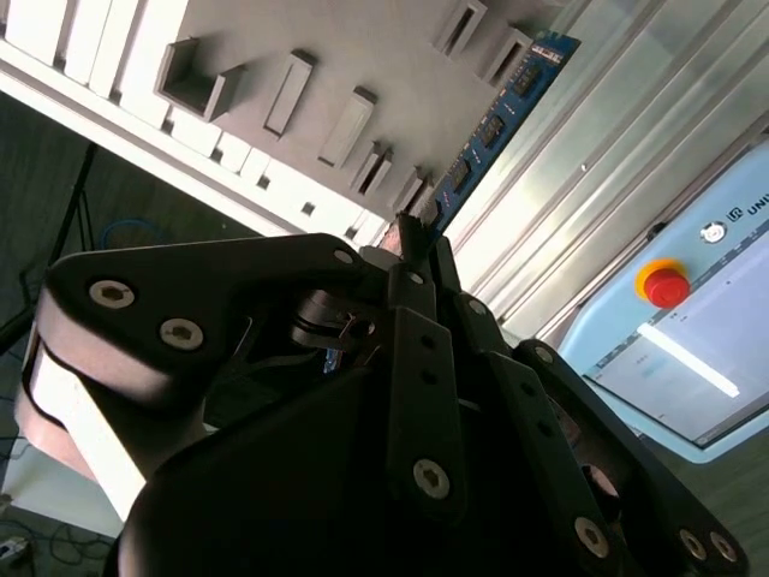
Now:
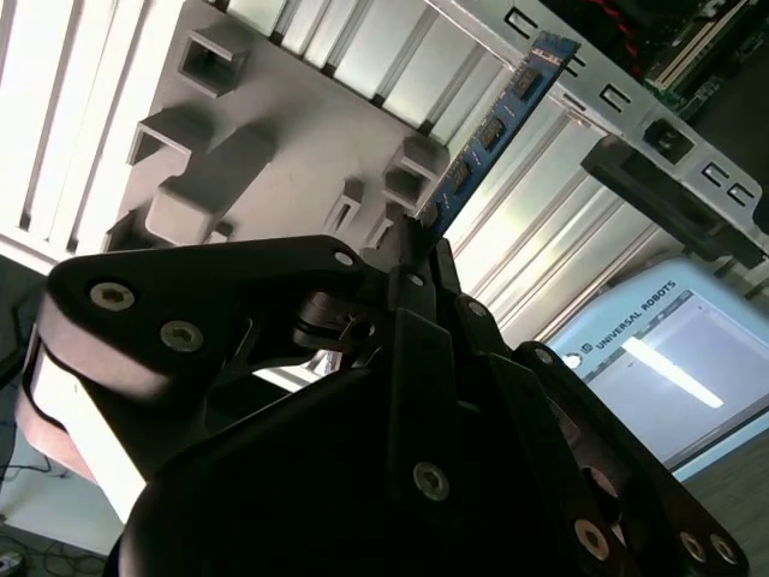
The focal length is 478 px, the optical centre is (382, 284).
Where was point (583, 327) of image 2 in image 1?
[736, 184]
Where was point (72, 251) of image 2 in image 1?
[116, 103]
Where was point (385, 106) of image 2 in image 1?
out of view
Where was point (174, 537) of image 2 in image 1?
on the gripper
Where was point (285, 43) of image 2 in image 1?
out of view
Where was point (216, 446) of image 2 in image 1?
on the gripper
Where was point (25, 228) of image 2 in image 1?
[60, 71]
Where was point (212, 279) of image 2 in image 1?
on the gripper
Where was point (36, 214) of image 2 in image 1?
[74, 49]
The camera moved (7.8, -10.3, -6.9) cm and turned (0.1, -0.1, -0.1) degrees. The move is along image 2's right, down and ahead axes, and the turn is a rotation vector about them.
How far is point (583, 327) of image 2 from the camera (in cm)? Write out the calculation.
In image 1: (736, 184)
Lens distortion: small
Without the rotation = (736, 184) rotated by (-0.1, 0.1, 0.1) degrees = (737, 185)
Shift in x = 737 - 583 = 154 px
Pixels from centre = 737 - 382 = 355 px
Depth = (focal length * move right - pixels from centre * move ahead) / shift = (478 * 7.8 - 355 * (-6.9)) / 154 = (3728.4 - (-2449.5)) / 154 = 6177.9 / 154 = 40.1 cm
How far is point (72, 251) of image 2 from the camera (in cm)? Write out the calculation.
In image 1: (116, 103)
Lens distortion: small
Without the rotation = (116, 103) rotated by (-0.1, 0.1, 0.1) degrees = (118, 104)
Shift in y = 104 - 251 = -147 px
Pixels from centre = 104 - 284 = -180 px
Depth = (focal length * move down - pixels from centre * move ahead) / shift = (478 * (-10.3) - (-180) * (-6.9)) / (-147) = (-4923.4 - 1242) / (-147) = -6165.4 / (-147) = 41.9 cm
